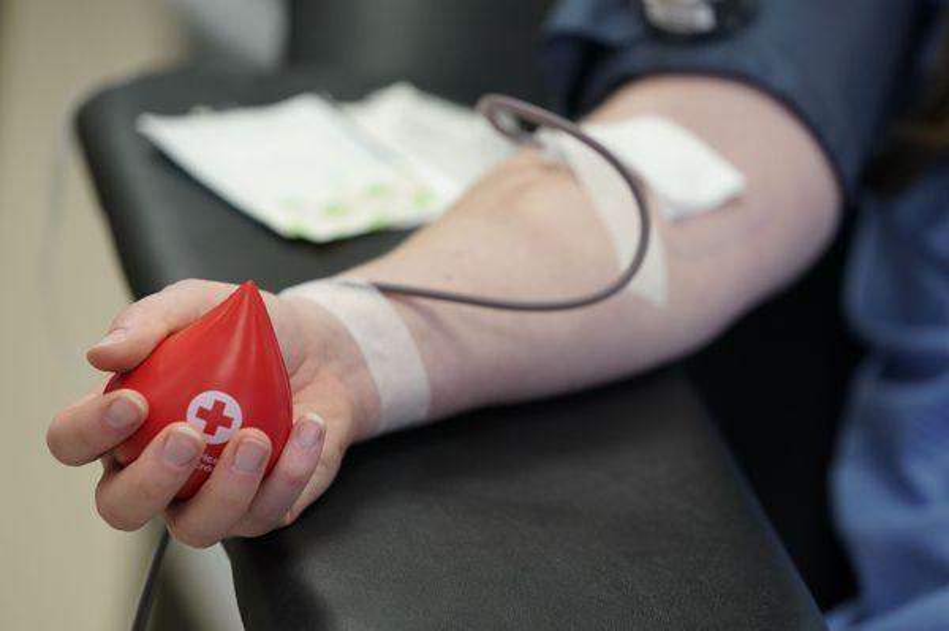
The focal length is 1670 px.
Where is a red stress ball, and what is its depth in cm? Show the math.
Location: (214, 383)
Edge pixels: (127, 462), (271, 324)
Size in pixels = √((271 - 127)² + (462 - 324)²) = 199 px
Actual size ≈ 7.0 cm
Distance from the camera = focal length × actual size / size in pixels = 1670 × 7.0 / 199 = 58.7 cm
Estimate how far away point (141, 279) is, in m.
0.76
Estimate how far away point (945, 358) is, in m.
0.86
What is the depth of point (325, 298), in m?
0.67
